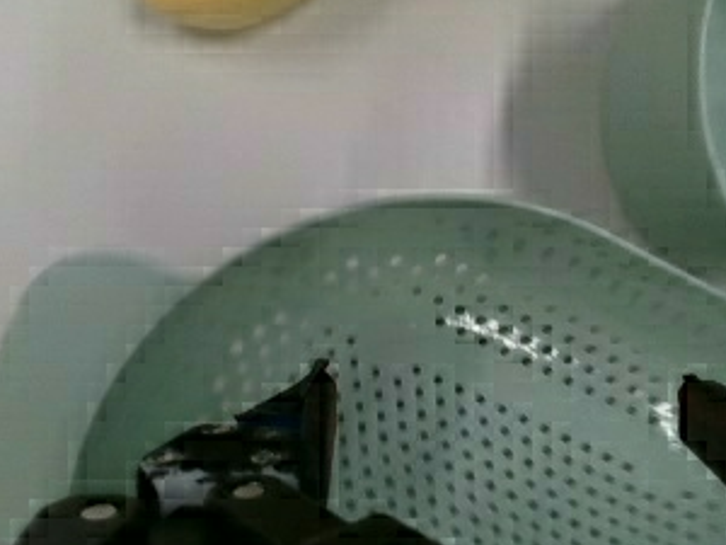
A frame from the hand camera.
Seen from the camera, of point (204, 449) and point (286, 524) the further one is point (204, 449).
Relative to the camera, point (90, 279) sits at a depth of 26cm.
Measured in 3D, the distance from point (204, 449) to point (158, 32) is 19cm.
